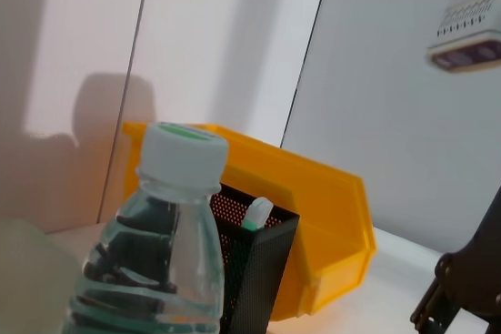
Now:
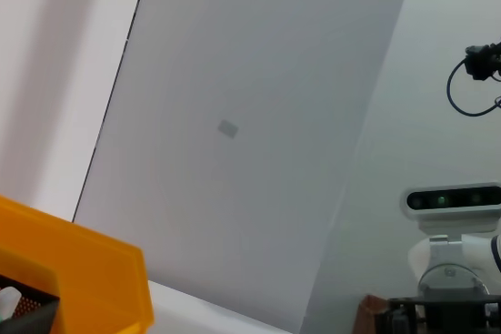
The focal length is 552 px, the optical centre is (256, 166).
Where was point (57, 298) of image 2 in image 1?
[297, 216]
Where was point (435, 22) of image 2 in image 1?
out of view
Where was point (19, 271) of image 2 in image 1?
[257, 191]
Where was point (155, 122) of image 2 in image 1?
[355, 59]
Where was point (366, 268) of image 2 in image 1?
out of view
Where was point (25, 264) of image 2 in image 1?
[262, 184]
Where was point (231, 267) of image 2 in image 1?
[441, 208]
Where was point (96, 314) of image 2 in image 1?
[319, 241]
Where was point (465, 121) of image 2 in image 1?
out of view
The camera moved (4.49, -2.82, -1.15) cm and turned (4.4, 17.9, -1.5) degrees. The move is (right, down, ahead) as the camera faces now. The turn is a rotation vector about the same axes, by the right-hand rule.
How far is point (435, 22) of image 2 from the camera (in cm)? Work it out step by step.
Same point in image 1: out of view, so can't triangulate
Depth: about 262.1 cm
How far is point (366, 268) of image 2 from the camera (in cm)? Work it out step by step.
Same point in image 1: out of view, so can't triangulate
Depth: about 275.1 cm
